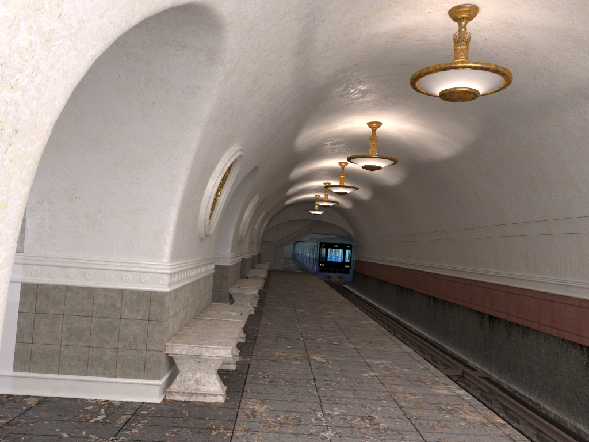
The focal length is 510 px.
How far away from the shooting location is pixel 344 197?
23.0m

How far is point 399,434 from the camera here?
4109mm

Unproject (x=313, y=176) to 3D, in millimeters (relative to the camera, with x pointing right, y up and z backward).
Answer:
(660, 1527, -17468)

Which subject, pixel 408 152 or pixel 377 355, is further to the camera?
pixel 408 152

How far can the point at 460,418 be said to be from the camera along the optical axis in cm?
464

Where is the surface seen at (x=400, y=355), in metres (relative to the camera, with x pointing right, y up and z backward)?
(1.52, -1.93, -7.34)

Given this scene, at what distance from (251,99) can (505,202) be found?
6.36m

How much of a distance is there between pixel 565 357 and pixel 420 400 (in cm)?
436

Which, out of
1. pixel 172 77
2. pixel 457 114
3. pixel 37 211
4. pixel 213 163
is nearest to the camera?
pixel 172 77

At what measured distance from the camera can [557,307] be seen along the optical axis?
834 centimetres

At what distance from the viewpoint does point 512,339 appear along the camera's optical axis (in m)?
10.0

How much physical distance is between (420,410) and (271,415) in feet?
4.72

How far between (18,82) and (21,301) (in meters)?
3.46

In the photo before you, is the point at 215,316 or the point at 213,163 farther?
the point at 215,316

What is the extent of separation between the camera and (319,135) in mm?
10513

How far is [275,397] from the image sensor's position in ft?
16.0

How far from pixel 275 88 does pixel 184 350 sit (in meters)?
2.96

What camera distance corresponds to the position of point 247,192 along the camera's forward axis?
10.2m

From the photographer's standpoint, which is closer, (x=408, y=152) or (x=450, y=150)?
(x=450, y=150)

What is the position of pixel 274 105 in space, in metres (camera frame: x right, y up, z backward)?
(-0.25, 1.43, -6.31)

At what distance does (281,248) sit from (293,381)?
26.1m

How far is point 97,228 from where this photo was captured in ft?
15.0

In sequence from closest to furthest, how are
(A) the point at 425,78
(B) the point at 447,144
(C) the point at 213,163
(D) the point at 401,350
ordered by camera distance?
(A) the point at 425,78, (C) the point at 213,163, (D) the point at 401,350, (B) the point at 447,144
